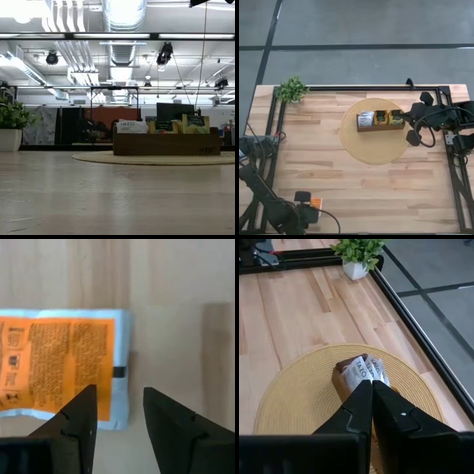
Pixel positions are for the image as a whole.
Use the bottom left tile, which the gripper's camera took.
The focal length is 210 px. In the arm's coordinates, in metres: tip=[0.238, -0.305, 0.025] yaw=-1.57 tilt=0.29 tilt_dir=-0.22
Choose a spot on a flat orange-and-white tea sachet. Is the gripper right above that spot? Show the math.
Flat orange-and-white tea sachet: pixel (55, 363)
Where the gripper would land: (120, 390)
Offset right in the picture ≈ -0.037 m
Offset up in the picture ≈ 0.016 m
Picture right, in the arm's axes = (cos(yaw), sin(yaw)) = (cos(-1.57), sin(-1.57)) = (0.001, -1.000)
Picture up, in the arm's axes = (-sin(yaw), cos(yaw)) = (1.000, 0.001)
Move = offset right × picture right + offset up × picture up = -0.037 × (0.001, -1.000) + 0.016 × (1.000, 0.001) = (0.016, 0.037) m
Goal = tip + move = (0.238, -0.305) + (0.016, 0.037) = (0.254, -0.268) m
Length of the move = √(0.016² + 0.037²) = 0.040 m
Lined up (within 0.02 m)? 0.040 ≥ 0.02, so no
